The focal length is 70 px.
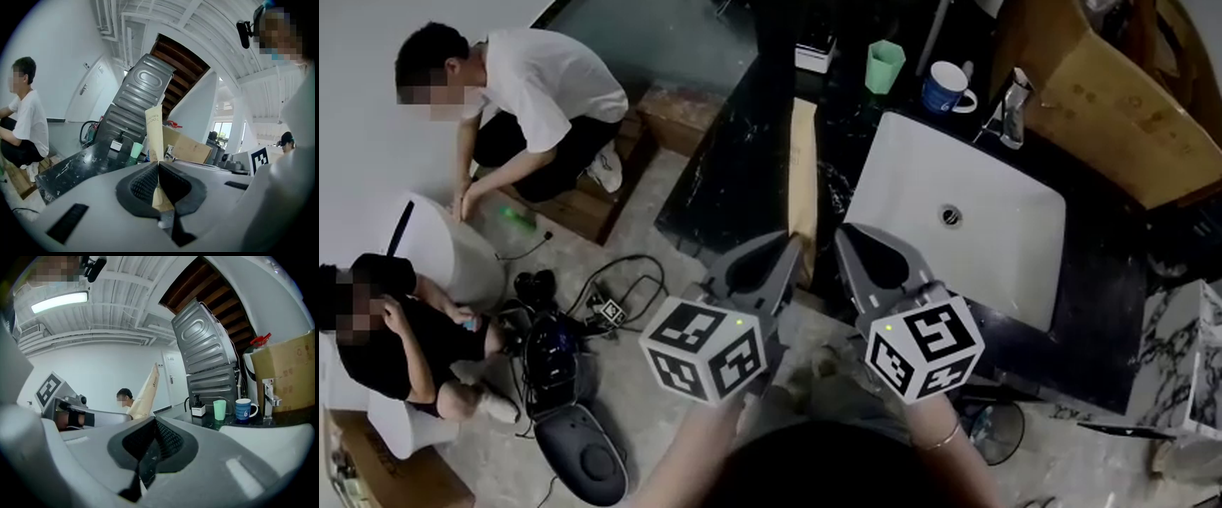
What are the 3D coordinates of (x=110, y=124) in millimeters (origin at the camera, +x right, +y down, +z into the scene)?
(-501, -11, 706)

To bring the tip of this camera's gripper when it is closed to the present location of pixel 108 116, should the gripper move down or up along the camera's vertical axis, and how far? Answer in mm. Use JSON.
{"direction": "up", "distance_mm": 153}

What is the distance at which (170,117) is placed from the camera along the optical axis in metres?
2.475

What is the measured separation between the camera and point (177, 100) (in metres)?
2.035

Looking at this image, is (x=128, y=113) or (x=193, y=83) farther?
(x=193, y=83)

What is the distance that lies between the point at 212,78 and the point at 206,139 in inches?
49.75

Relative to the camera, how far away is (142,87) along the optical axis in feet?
2.544

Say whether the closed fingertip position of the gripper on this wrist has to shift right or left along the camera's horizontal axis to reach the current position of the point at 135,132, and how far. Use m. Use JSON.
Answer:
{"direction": "left", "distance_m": 0.249}

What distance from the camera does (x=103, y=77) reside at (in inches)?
72.52

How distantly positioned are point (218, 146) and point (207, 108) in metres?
0.763

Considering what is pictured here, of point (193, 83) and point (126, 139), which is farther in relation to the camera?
point (193, 83)

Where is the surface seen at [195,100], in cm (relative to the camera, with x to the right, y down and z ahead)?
(84.3, -56.1, 153.8)

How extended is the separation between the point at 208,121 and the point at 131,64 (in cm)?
251.7

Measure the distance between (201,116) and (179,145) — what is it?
2.878ft

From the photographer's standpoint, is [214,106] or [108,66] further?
[108,66]

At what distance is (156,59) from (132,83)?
50.0 centimetres

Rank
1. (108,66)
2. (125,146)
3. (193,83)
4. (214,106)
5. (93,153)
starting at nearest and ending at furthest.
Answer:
(93,153)
(125,146)
(214,106)
(193,83)
(108,66)

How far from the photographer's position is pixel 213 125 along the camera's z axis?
11.924ft

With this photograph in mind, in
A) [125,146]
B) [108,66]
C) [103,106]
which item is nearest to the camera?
[125,146]

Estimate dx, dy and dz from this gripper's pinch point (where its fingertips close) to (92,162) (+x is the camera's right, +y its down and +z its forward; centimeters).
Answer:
(-26.5, 8.9, 10.7)

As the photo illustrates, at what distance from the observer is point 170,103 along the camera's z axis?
2237mm

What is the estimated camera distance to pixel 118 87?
3.173 metres

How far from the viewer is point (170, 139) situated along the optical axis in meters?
0.707

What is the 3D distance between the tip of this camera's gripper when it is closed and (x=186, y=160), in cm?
68.0

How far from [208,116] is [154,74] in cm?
99.9

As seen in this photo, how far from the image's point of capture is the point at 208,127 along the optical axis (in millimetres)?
1002

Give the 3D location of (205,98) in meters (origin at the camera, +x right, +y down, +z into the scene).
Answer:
(0.912, -0.517, 1.224)
